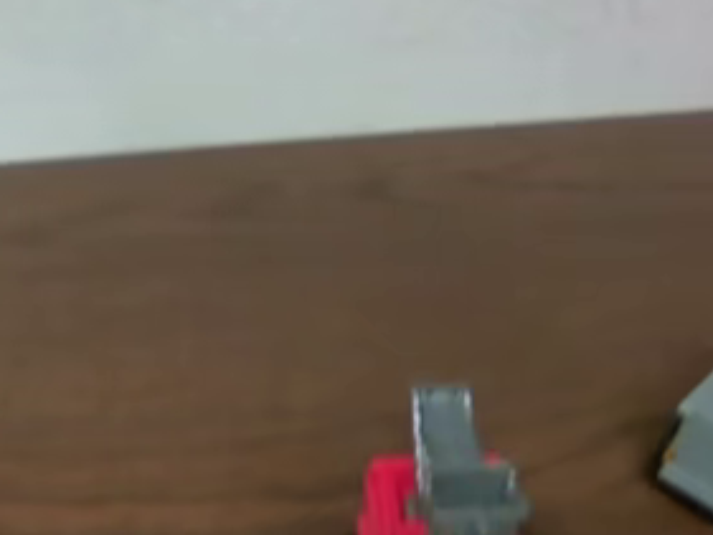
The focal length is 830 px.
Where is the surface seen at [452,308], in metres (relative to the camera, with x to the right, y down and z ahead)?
(0.049, 0.022, 0.444)

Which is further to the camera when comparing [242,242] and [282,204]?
[282,204]

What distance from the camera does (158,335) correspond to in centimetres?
42.0

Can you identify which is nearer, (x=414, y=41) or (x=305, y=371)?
(x=305, y=371)

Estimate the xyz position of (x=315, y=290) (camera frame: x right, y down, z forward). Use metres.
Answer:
(-0.023, 0.013, 0.454)

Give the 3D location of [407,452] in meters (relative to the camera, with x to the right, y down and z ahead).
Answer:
(0.021, 0.080, 0.358)

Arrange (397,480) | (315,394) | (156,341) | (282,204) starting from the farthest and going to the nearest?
1. (282,204)
2. (156,341)
3. (315,394)
4. (397,480)

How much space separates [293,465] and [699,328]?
0.220 metres

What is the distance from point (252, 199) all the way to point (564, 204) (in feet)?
0.638

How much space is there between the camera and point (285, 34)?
1.842ft

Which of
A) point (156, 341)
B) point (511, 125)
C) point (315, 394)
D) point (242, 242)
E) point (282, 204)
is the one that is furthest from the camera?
point (511, 125)

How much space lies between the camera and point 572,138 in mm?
609

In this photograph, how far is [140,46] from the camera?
1.799 feet

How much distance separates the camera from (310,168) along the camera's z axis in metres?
0.568

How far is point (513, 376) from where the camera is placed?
1.316 ft

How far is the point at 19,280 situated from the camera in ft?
1.504

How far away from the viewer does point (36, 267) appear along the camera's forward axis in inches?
18.45

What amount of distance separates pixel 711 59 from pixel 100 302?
0.459 metres

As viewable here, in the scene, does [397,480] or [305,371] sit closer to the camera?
[397,480]

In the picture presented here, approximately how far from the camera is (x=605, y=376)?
0.403 metres

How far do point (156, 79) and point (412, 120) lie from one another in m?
0.184

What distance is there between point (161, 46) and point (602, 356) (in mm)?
342

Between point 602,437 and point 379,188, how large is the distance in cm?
23.7
